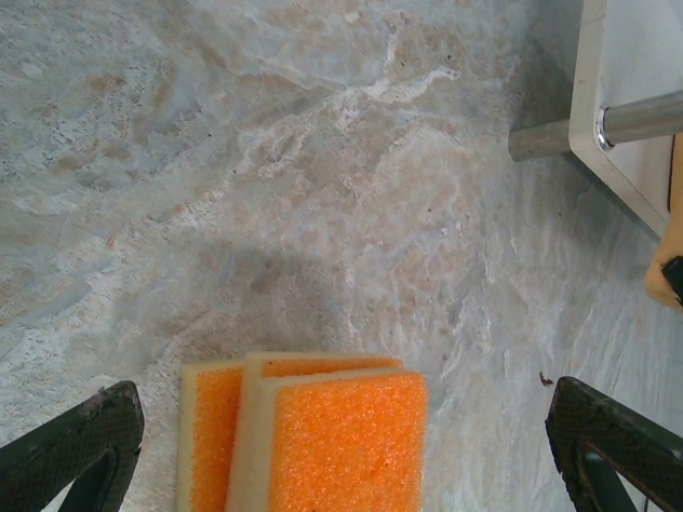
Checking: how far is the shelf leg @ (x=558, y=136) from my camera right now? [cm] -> approximately 30.0 centimetres
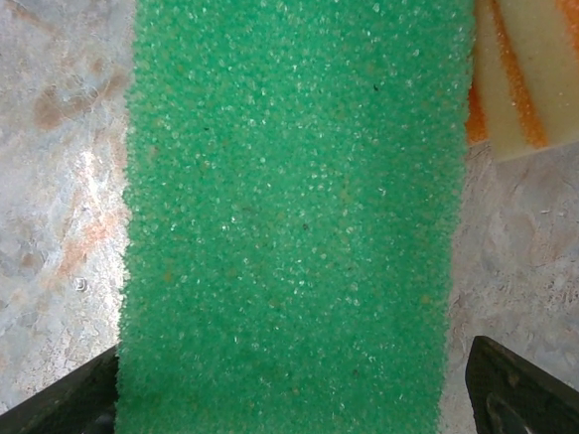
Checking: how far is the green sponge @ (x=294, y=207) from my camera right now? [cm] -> approximately 9.0 centimetres
